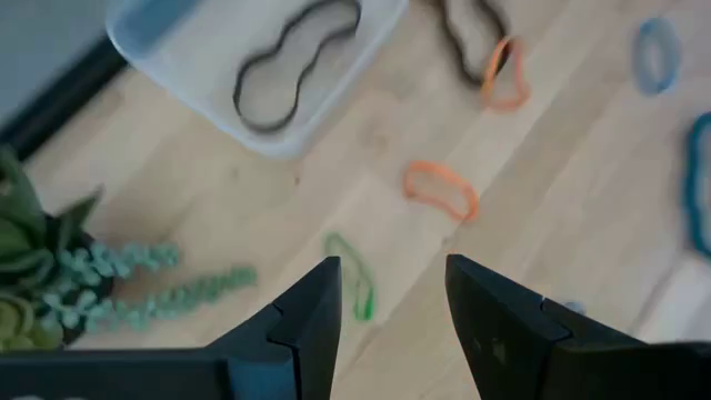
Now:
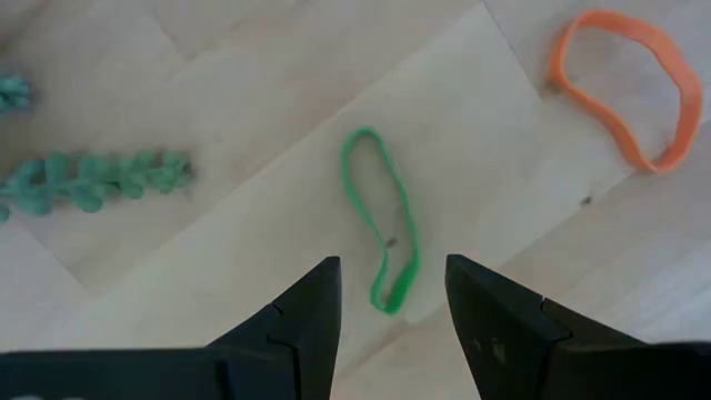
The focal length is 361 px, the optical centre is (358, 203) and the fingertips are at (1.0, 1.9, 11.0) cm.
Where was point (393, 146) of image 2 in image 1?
[349, 238]
